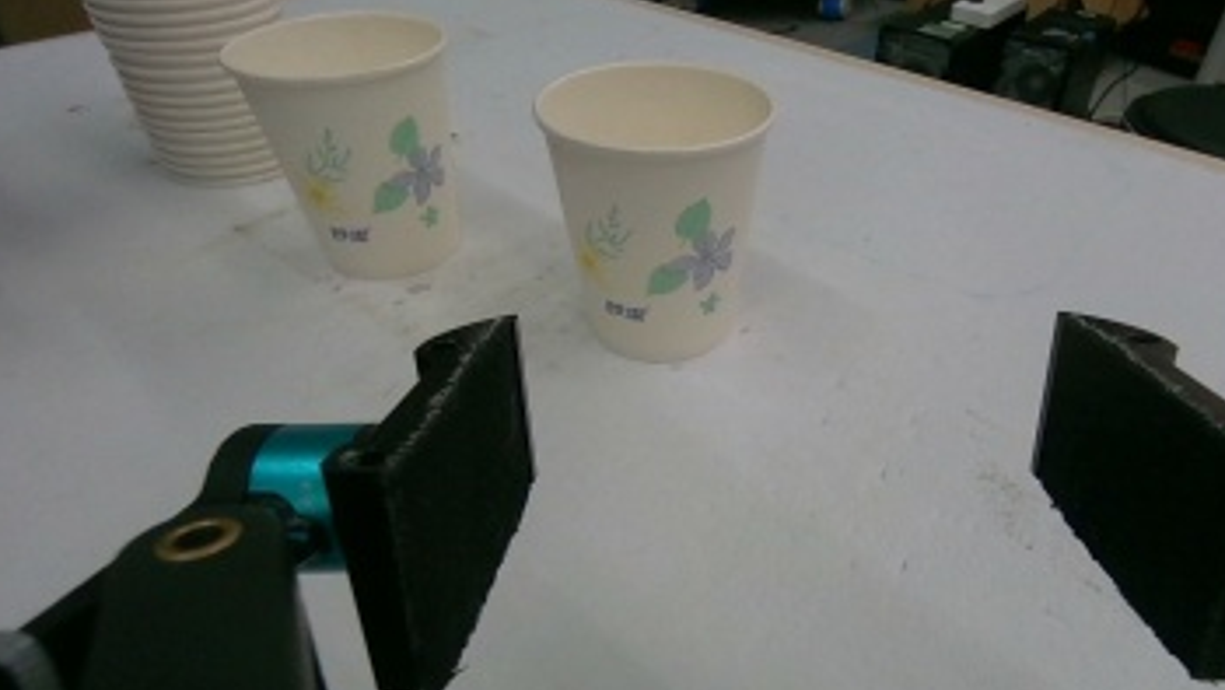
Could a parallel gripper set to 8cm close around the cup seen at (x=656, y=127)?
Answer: Yep.
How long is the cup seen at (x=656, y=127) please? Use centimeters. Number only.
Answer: 9.8
